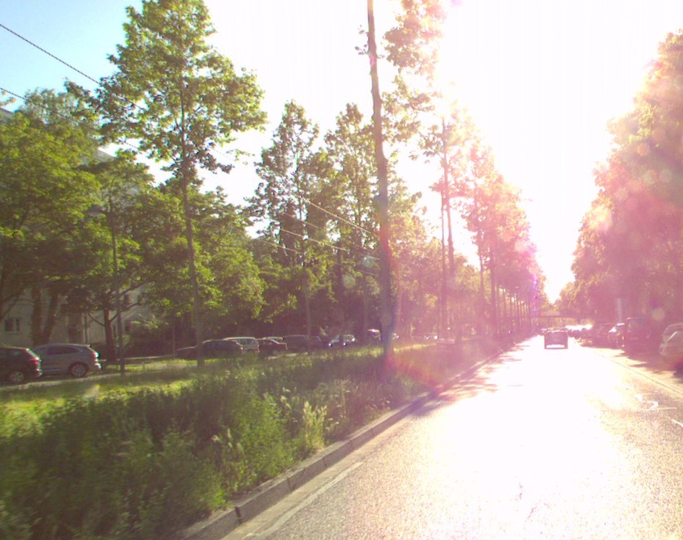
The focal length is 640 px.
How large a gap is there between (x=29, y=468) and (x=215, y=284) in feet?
174

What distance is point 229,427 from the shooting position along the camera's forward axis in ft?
23.5

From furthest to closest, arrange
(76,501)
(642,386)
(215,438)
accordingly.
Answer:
(642,386)
(215,438)
(76,501)

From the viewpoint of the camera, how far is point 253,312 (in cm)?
7922

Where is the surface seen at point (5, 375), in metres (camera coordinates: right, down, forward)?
(-13.39, 4.60, 32.03)

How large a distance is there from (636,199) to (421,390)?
26936 millimetres

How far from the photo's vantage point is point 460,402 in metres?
13.0

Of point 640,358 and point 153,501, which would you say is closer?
point 153,501

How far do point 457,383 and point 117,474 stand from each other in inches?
524

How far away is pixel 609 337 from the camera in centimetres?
3763

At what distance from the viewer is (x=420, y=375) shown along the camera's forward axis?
54.7ft

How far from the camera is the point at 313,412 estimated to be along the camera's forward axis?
27.0ft

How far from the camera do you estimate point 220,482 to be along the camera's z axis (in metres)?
5.84

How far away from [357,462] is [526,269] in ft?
225

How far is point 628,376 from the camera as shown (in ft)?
56.0

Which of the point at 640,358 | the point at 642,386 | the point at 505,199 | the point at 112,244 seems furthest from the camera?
the point at 112,244

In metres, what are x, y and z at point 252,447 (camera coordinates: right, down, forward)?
(-0.81, 1.75, 6.75)

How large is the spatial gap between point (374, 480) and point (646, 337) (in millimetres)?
23755

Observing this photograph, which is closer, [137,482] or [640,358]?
[137,482]

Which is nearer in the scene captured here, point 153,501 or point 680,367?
point 153,501

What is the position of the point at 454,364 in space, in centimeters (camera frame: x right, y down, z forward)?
(378, 306, 2093)

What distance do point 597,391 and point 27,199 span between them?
3447cm

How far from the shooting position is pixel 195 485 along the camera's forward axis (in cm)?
552
